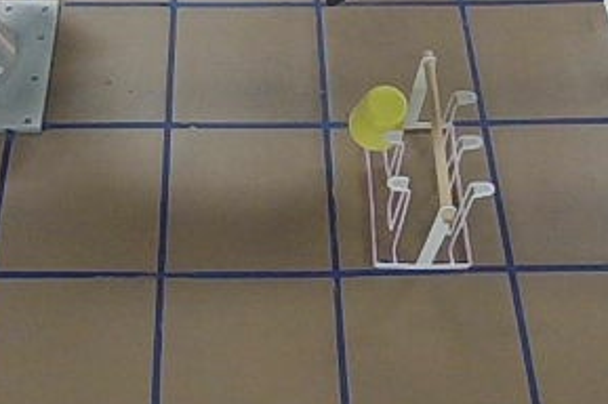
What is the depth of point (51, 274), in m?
1.063
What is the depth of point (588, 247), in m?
1.077
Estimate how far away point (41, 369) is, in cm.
100.2
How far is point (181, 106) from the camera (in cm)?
120.1
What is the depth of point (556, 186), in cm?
112.2
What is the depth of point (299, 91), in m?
1.212
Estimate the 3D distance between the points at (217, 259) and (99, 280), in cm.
16.3
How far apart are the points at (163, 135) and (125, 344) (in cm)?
32.1
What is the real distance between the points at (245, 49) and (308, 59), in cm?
10.4
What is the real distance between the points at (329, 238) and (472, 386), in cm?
26.6
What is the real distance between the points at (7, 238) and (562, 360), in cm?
76.3
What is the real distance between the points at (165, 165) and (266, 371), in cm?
33.7
